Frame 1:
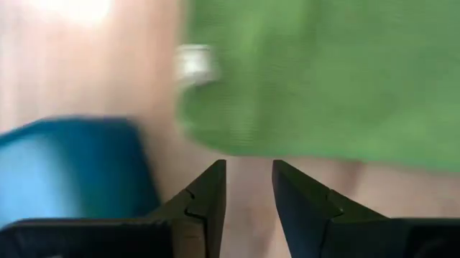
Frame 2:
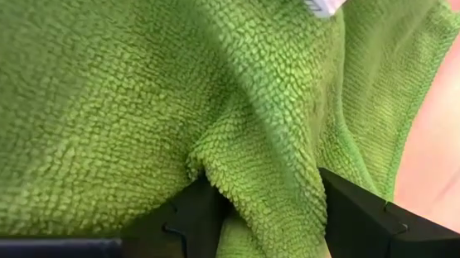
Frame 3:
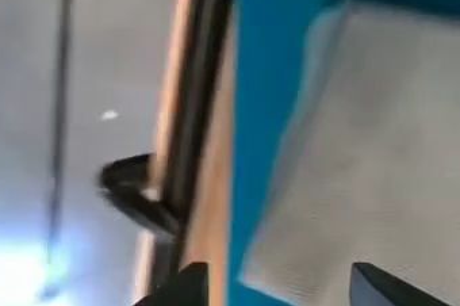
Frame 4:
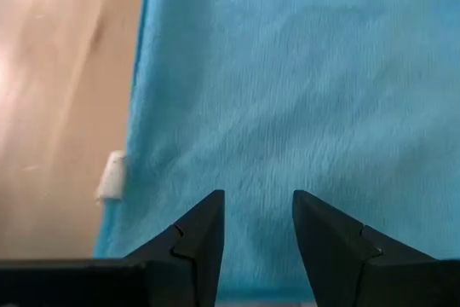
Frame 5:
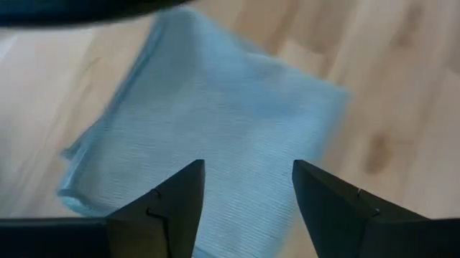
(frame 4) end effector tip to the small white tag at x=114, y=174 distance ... 0.08 m
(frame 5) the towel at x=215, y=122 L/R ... Left
